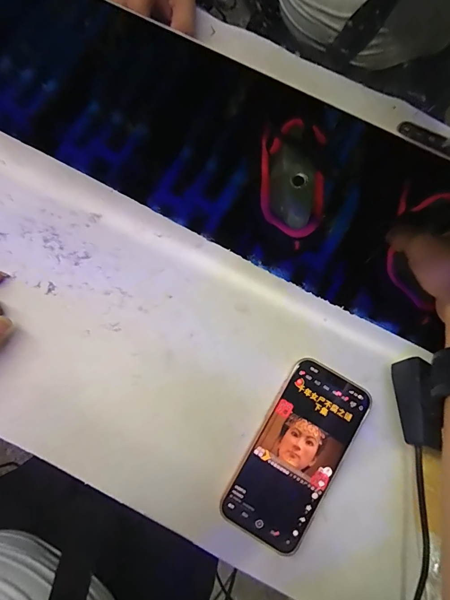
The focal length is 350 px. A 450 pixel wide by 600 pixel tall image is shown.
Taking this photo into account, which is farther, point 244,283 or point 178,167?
point 178,167

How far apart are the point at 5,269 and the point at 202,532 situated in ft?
1.05

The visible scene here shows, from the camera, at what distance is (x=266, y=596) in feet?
3.36

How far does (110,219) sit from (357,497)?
1.211ft

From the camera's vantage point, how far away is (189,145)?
1.545ft

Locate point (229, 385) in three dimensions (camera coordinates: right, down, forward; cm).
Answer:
(0.4, 8.3, 33.9)

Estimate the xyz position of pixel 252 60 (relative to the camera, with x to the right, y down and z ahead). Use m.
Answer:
(0.032, -0.279, 0.410)

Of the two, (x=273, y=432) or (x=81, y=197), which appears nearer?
(x=273, y=432)

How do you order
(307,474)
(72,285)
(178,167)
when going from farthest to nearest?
(178,167), (72,285), (307,474)

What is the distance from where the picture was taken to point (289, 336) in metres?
0.34

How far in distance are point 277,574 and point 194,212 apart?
1.292 ft

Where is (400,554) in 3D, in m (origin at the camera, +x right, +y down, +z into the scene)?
(0.158, 0.228, 0.315)

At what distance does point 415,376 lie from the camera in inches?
11.48

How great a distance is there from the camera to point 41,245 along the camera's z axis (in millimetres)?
367

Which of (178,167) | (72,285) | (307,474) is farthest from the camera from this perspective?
(178,167)

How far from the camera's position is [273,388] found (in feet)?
1.10

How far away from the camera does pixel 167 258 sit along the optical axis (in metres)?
0.36

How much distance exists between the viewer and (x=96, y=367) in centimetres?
35.1

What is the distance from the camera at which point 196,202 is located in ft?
1.49

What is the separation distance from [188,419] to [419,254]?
0.850 feet

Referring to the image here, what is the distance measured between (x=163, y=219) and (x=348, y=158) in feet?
0.76

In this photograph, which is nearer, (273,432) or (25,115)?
(273,432)

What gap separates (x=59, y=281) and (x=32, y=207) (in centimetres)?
8.7
